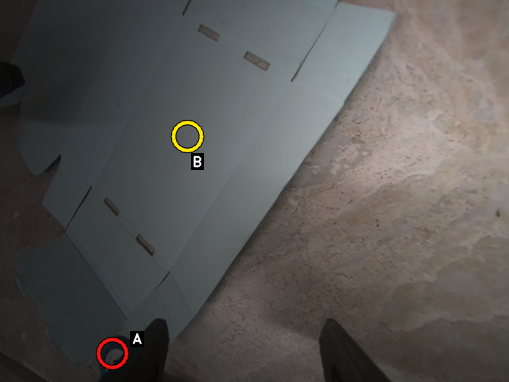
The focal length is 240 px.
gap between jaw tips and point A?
About 0.146m
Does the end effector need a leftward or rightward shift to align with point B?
Left
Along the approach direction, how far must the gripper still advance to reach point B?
About 0.111m
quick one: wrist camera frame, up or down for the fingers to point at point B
Up
